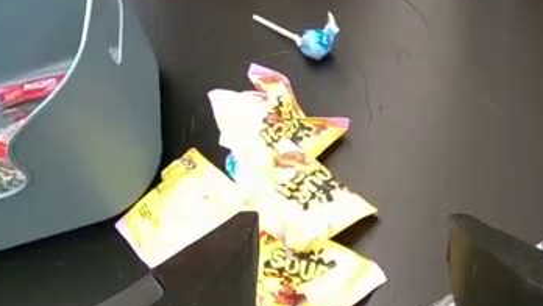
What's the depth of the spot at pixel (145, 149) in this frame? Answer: 32.2 cm
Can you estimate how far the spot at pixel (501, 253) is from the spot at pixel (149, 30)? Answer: 39.4 cm
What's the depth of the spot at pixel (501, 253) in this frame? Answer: 8.1 cm
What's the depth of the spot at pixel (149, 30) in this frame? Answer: 43.0 cm
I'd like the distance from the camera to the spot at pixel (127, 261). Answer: 32.1 cm
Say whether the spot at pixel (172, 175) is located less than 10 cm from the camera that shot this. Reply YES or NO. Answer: NO
